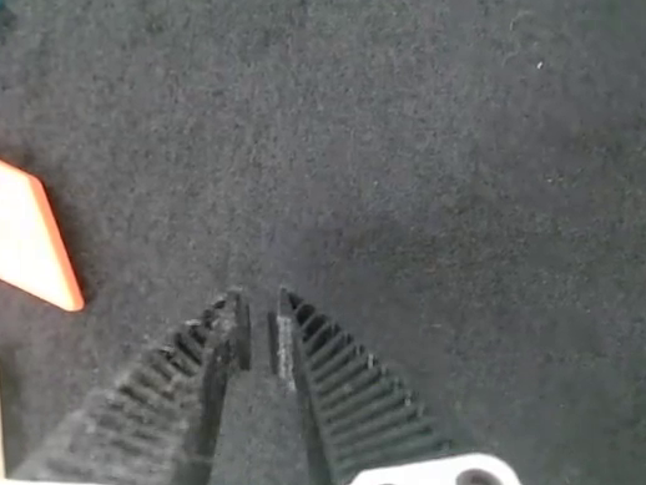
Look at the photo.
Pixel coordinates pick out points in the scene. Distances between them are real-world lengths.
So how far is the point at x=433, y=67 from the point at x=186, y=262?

roughly 8.4 centimeters

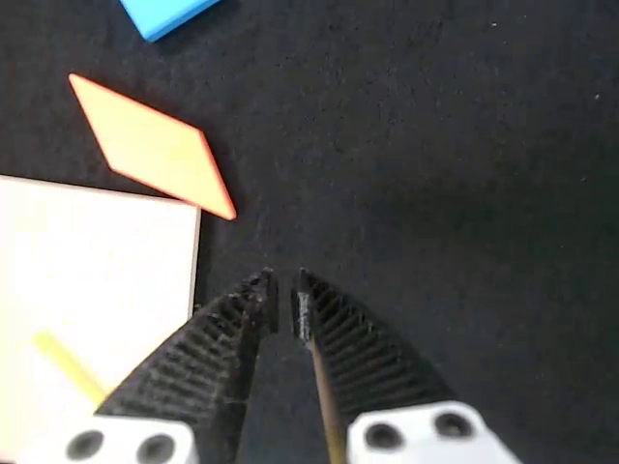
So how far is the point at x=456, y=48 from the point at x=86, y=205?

roughly 15.3 centimeters

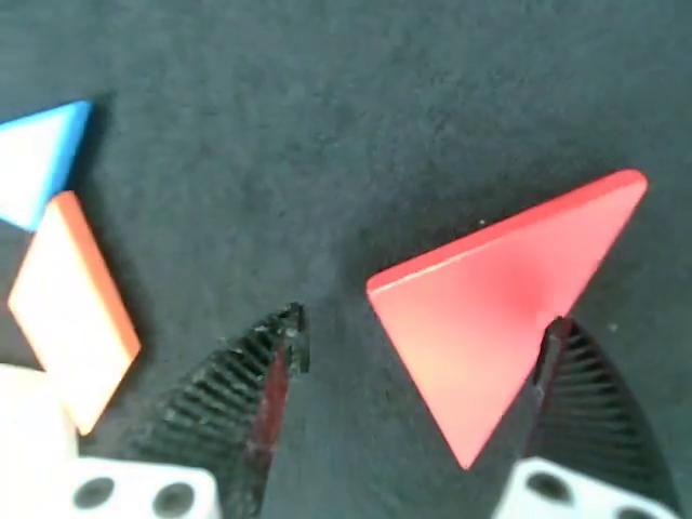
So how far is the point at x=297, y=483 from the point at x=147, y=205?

roughly 10.7 centimeters

